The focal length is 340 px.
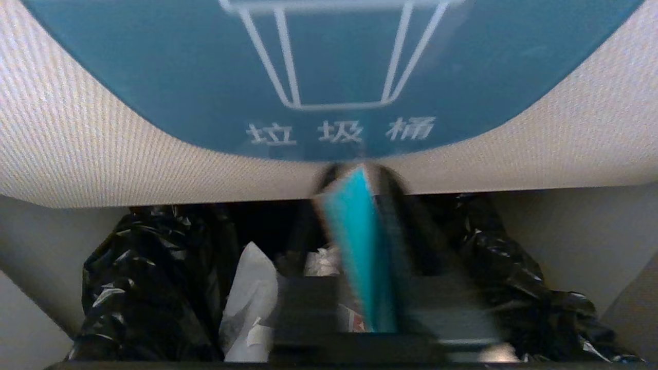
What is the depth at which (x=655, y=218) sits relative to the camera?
213 mm

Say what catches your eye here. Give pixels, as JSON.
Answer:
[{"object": "blue strip", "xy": [360, 246]}]
